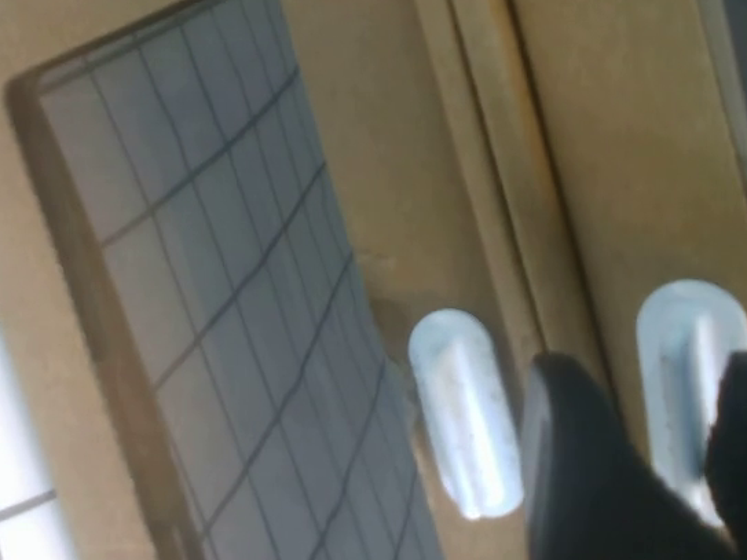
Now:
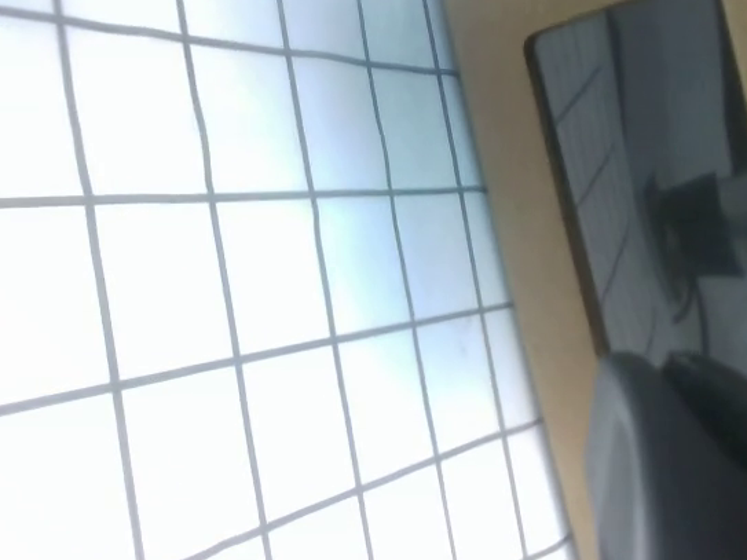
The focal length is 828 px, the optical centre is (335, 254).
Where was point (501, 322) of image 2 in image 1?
[39, 523]
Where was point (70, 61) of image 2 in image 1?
out of view
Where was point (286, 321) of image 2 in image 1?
out of view
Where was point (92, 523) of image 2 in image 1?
out of view
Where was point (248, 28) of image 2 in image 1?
out of view
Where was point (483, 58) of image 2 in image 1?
out of view
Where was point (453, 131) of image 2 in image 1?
out of view
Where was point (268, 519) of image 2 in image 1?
out of view
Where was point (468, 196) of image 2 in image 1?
out of view
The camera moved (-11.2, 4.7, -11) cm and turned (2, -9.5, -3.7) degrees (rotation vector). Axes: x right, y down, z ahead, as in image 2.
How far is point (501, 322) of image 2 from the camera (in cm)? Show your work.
Match in image 1: (39, 523)
Lens distortion: small
Corrected for the turn = (39, 523) rotated by (-2, 9.5, 3.7) degrees = (167, 528)
Disparity in x = 167 − 501 = -334 px
Pixels from centre = 167 − 335 = -168 px
Depth = (focal length × move right − pixels from centre × move ahead) / disparity = (828 × (-11.2) − (-168) × (-11)) / (-334) = (-9273.6 − 1848) / (-334) = -11121.6 / (-334) = 33.3 cm
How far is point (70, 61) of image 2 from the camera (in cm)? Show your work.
Match in image 1: out of view, so can't triangulate
Depth ≈ 22.3 cm
